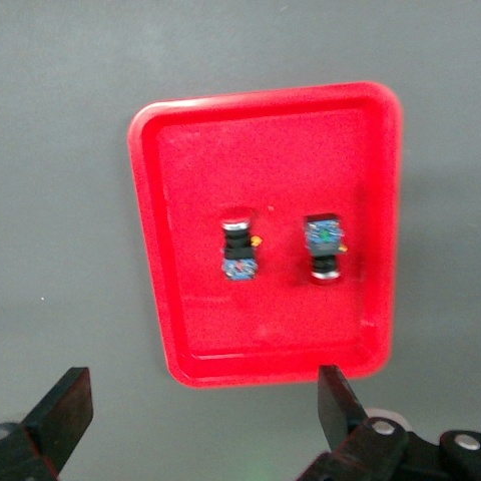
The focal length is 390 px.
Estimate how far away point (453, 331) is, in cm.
47.7
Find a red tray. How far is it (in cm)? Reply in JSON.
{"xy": [291, 154], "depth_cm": 40.9}
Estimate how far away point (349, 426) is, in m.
0.114
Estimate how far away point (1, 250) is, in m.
0.450
